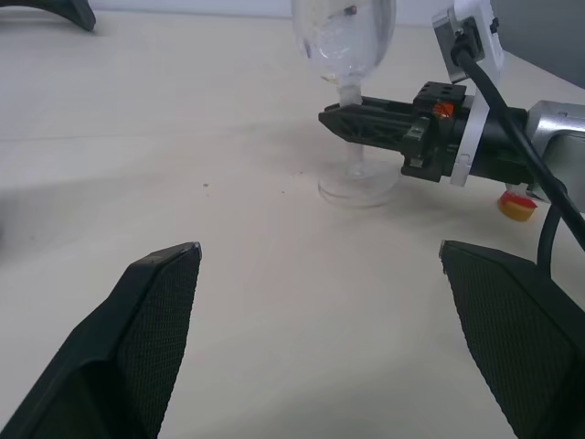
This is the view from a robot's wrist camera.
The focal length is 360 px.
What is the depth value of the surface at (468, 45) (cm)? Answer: 19.6 cm
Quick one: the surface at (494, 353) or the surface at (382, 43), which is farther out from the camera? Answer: the surface at (382, 43)
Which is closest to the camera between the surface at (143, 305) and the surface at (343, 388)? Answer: the surface at (143, 305)
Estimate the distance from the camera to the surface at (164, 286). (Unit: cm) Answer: 7.6 cm
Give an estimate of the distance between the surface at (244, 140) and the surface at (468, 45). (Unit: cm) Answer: 20.0 cm
